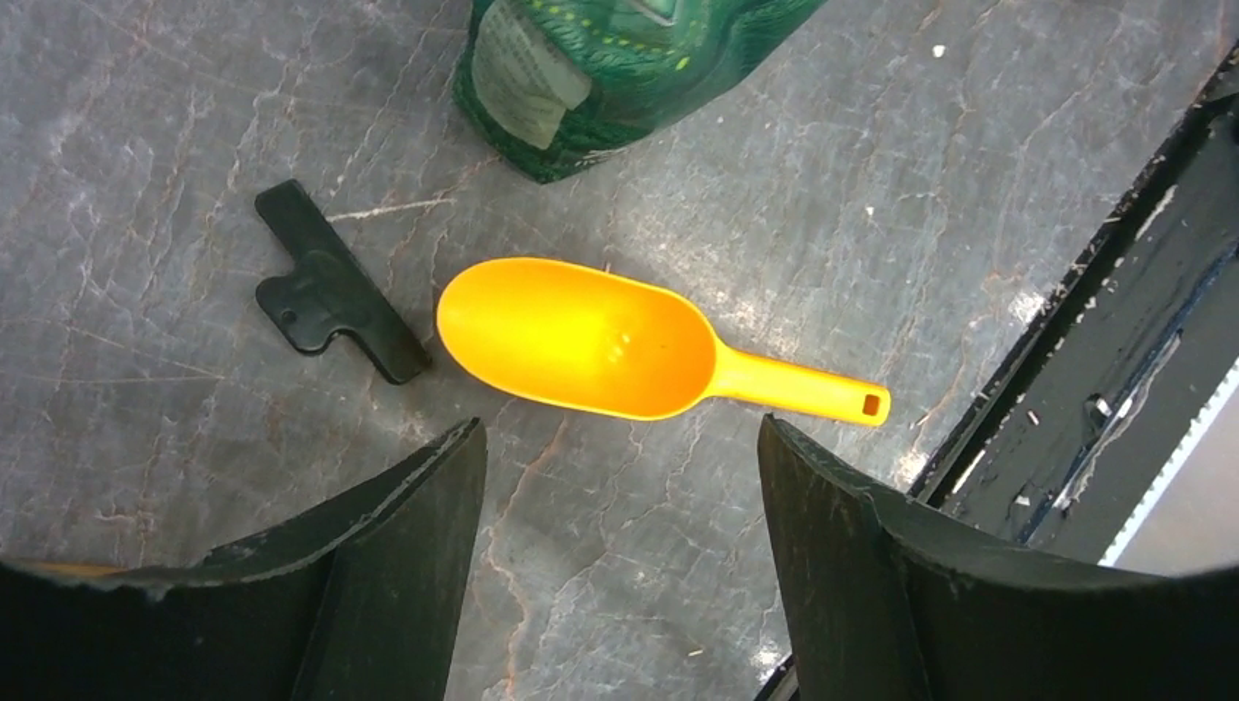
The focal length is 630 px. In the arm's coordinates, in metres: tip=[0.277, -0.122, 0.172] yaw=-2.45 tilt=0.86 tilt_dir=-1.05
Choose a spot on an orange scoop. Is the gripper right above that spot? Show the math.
Orange scoop: at (570, 335)
Going straight down, the gripper lands at: (567, 383)
Error right in the image ≈ 0.003 m
Error up in the image ≈ 0.021 m
Image right, in the arm's axes = (cos(yaw), sin(yaw)) = (cos(-2.45), sin(-2.45)) = (-0.770, -0.638)
Image up, in the arm's axes = (-sin(yaw), cos(yaw)) = (0.638, -0.770)
Move = error right * image right + error up * image up = 0.003 * (-0.770, -0.638) + 0.021 * (0.638, -0.770) = (0.011, -0.018) m
Target = tip + move = (0.277, -0.122) + (0.011, -0.018) = (0.288, -0.140) m
Distance to move = sqrt(0.011^2 + (-0.018)^2) = 0.021 m
Lined up (within 0.02 m)? 0.021 >= 0.02, so no
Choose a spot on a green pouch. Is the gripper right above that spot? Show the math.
Green pouch: at (586, 72)
Going straight down, the gripper lands at: (567, 383)
Error right in the image ≈ -0.001 m
Error up in the image ≈ 0.104 m
Image right, in the arm's axes = (cos(yaw), sin(yaw)) = (cos(-2.45), sin(-2.45)) = (-0.770, -0.638)
Image up, in the arm's axes = (-sin(yaw), cos(yaw)) = (0.638, -0.770)
Move = error right * image right + error up * image up = -0.001 * (-0.770, -0.638) + 0.104 * (0.638, -0.770) = (0.067, -0.079) m
Target = tip + move = (0.277, -0.122) + (0.067, -0.079) = (0.344, -0.201) m
Distance to move = sqrt(0.067^2 + (-0.079)^2) = 0.104 m
Lined up (within 0.02 m)? 0.104 >= 0.02, so no
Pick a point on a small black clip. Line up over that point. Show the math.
Small black clip: at (320, 303)
Going straight down, the gripper lands at: (567, 383)
Error right in the image ≈ -0.105 m
Error up in the image ≈ 0.035 m
Image right, in the arm's axes = (cos(yaw), sin(yaw)) = (cos(-2.45), sin(-2.45)) = (-0.770, -0.638)
Image up, in the arm's axes = (-sin(yaw), cos(yaw)) = (0.638, -0.770)
Move = error right * image right + error up * image up = -0.105 * (-0.770, -0.638) + 0.035 * (0.638, -0.770) = (0.103, 0.040) m
Target = tip + move = (0.277, -0.122) + (0.103, 0.040) = (0.380, -0.082) m
Distance to move = sqrt(0.103^2 + 0.040^2) = 0.110 m
Lined up before moving (within 0.02 m)? 0.110 >= 0.02, so no
